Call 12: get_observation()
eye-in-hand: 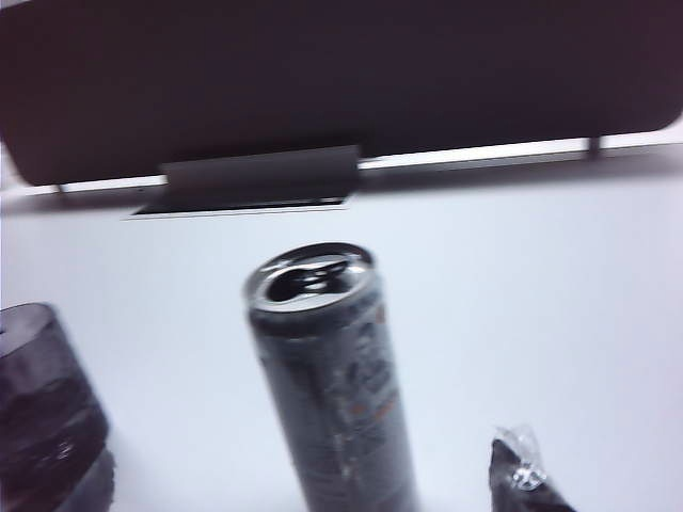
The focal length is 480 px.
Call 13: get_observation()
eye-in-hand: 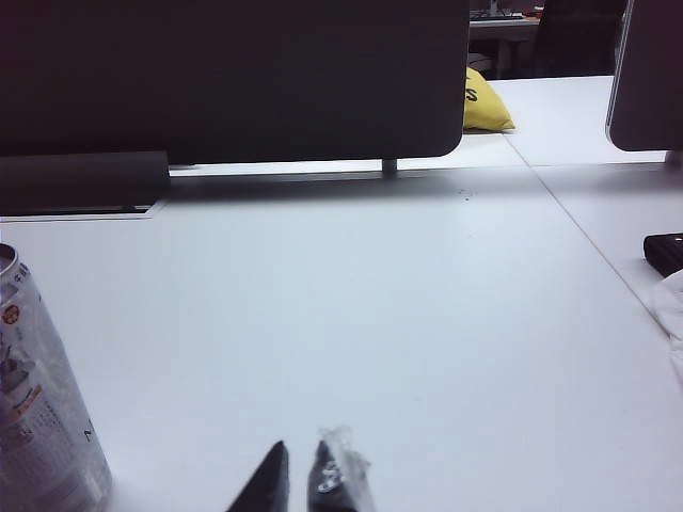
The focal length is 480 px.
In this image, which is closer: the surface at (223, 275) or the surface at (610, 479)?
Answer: surface at (610, 479)
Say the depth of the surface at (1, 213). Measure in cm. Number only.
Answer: 63.5
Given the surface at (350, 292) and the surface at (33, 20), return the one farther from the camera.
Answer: surface at (33, 20)
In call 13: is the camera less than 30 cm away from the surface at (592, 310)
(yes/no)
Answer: No
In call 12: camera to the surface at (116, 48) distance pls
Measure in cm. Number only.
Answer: 76.4
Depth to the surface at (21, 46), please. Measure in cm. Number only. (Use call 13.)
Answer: 63.1
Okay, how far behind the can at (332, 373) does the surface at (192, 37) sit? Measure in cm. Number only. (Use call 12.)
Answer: 53.1
